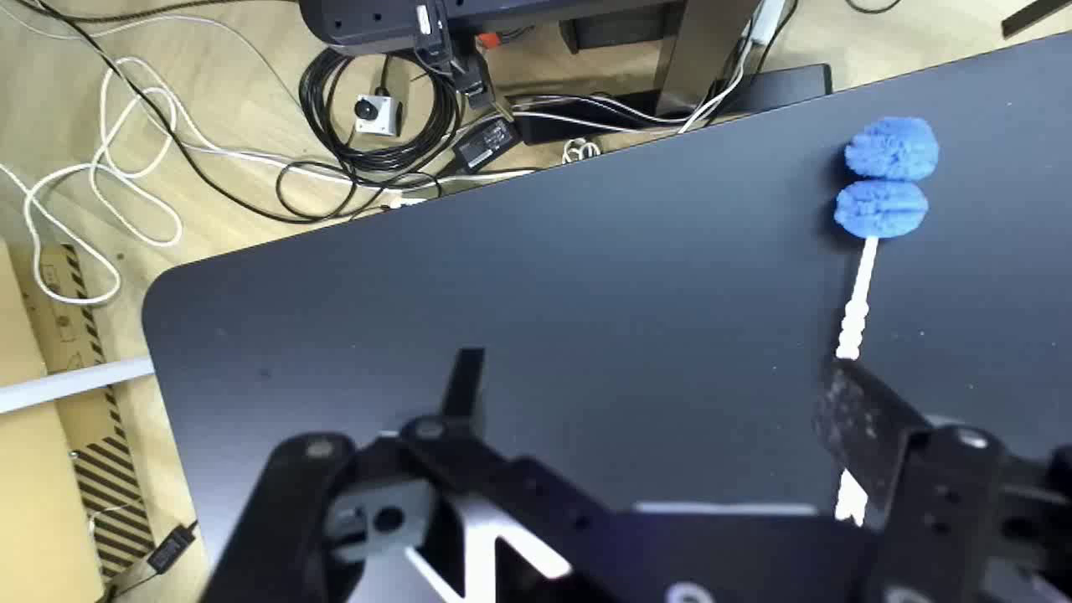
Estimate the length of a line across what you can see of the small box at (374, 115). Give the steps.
Real size ≈ 9.1 cm
Edges: (355, 115), (397, 116)
Apparent size = √((397 − 355)² + (116 − 115)²) = 42 px
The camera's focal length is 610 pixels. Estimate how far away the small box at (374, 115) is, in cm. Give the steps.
Distance = focal length × real size ÷ apparent size = 610 × 9.1 ÷ 42 = 132.2 cm
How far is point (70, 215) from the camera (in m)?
1.503
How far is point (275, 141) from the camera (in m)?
1.409
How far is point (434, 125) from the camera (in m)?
1.326
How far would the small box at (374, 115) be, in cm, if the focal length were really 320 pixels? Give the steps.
Distance = focal length × real size ÷ apparent size = 320 × 9.1 ÷ 42 = 69.3 cm
